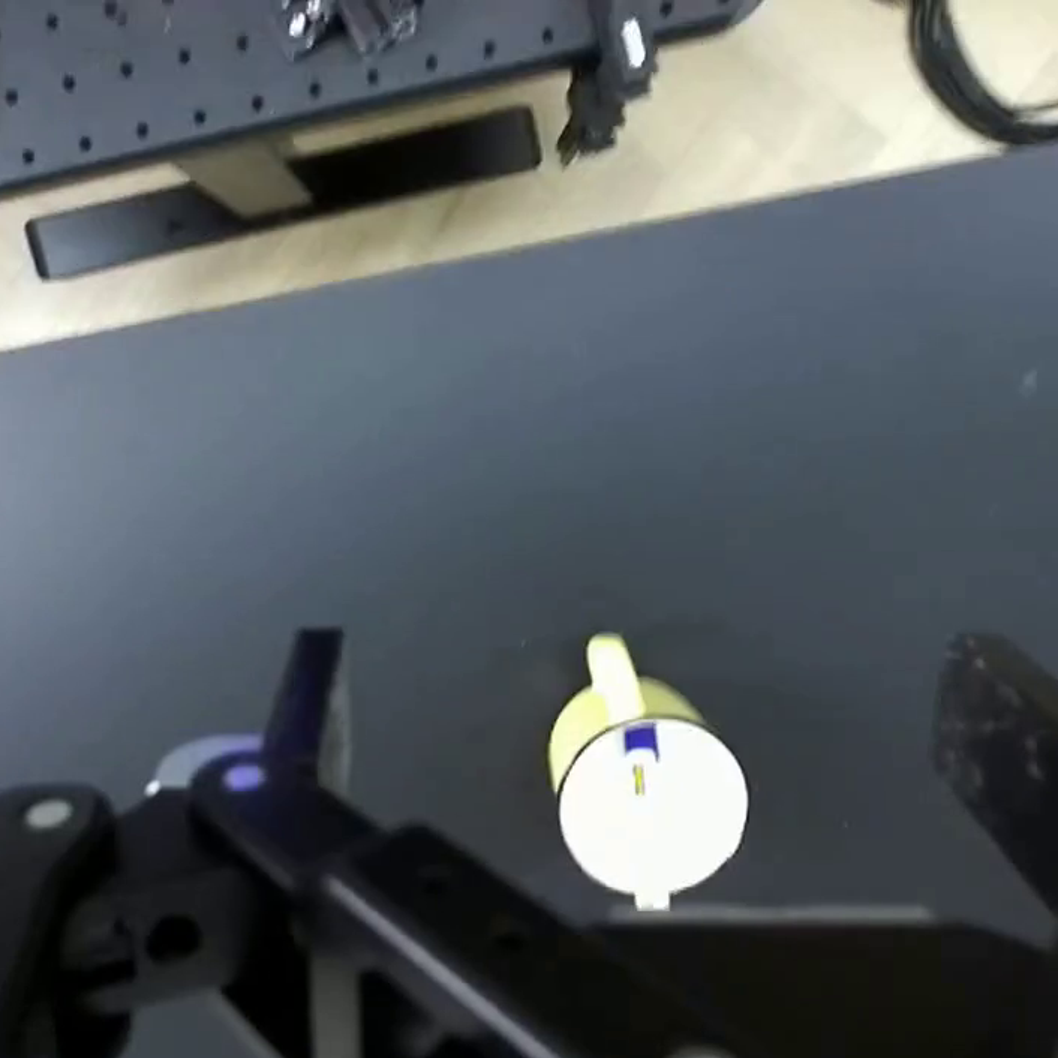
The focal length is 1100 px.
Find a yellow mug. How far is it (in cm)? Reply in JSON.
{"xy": [696, 815], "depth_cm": 55.7}
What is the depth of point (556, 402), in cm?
59.1
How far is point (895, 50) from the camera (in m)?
1.438
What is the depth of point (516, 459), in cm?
59.6
